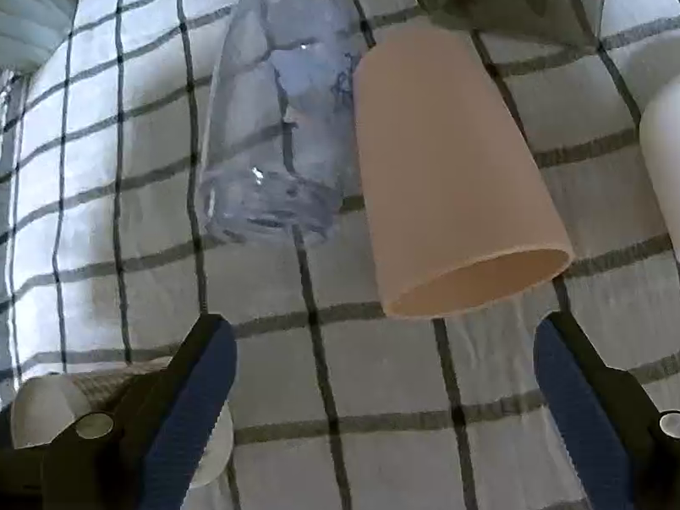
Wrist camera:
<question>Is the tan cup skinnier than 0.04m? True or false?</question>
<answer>False.</answer>
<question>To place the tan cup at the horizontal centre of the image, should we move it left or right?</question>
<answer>Left.</answer>
